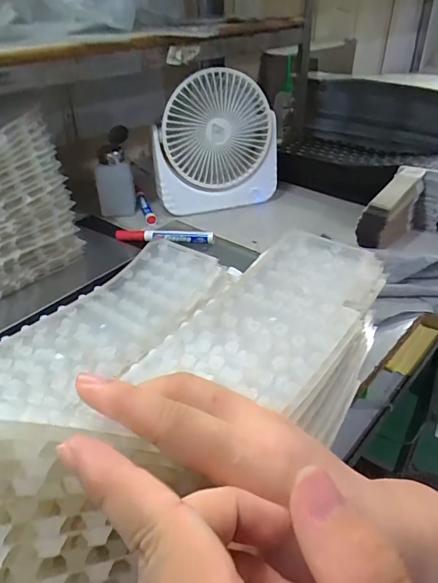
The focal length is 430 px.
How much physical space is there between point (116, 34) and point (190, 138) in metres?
0.17

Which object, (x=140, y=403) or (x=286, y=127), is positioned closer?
(x=140, y=403)

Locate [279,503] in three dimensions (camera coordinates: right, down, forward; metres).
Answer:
(0.022, 0.077, 0.155)

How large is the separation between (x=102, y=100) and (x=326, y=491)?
0.88 meters

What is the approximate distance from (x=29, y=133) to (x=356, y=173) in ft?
1.58

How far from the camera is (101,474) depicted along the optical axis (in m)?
0.12

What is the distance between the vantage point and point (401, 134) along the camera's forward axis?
791 mm

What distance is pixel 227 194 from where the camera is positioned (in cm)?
70.0

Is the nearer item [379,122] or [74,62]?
[74,62]

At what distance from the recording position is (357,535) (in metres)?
0.11

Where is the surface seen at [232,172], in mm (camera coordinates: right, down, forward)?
(22, -194, 693)

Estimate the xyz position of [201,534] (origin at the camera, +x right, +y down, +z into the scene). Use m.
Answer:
(-0.005, 0.065, 0.114)

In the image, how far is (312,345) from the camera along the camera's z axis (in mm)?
323

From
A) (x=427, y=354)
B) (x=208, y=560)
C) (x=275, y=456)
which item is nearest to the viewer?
(x=208, y=560)

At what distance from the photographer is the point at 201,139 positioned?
2.145 ft

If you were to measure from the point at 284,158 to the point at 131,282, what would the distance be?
18.06 inches

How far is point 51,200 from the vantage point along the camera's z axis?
527mm

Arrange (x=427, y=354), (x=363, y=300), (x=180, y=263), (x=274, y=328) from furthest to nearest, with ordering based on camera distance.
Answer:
(x=427, y=354), (x=180, y=263), (x=363, y=300), (x=274, y=328)

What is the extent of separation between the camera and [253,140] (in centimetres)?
66.8

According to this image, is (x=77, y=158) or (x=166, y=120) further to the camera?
(x=77, y=158)

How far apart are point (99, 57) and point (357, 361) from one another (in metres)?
0.43

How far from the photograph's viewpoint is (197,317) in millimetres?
358
